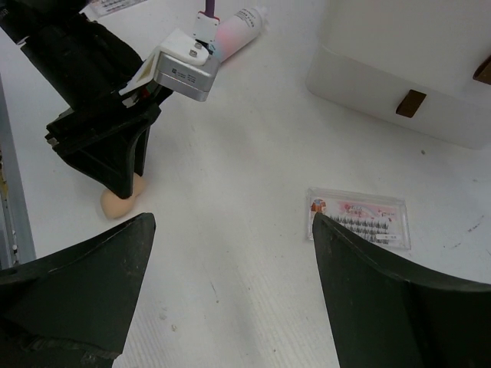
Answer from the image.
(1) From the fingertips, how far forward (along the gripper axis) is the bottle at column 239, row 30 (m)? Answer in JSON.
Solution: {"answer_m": 0.360}
